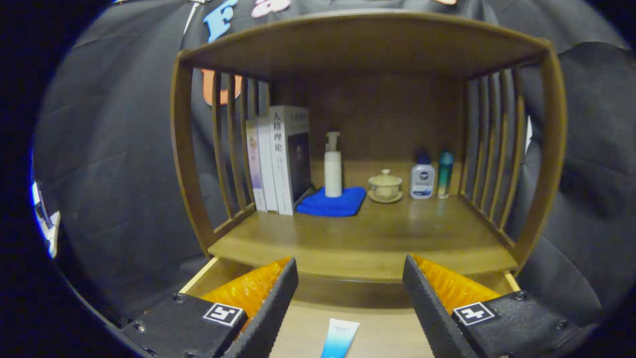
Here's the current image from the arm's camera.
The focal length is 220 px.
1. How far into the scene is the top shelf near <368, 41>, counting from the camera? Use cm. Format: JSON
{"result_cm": 25.7}
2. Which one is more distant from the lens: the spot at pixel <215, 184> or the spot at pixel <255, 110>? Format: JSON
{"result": "spot at pixel <215, 184>"}
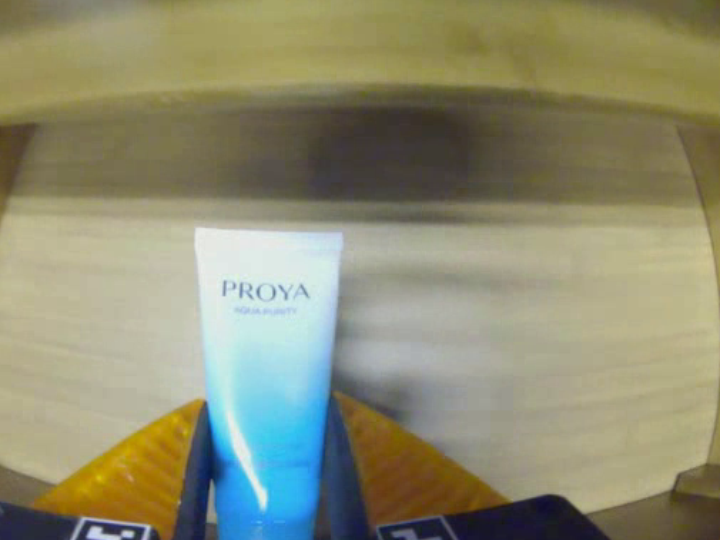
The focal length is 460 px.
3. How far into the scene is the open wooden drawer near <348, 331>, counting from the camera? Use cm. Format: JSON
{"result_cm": 23.7}
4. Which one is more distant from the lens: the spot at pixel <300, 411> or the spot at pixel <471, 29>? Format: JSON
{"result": "spot at pixel <471, 29>"}
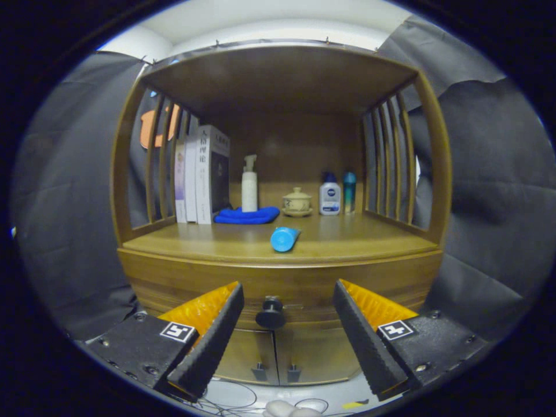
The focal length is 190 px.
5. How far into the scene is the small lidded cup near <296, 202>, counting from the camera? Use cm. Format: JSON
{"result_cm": 59.7}
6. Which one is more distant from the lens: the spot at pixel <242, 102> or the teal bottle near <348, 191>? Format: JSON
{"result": "teal bottle near <348, 191>"}
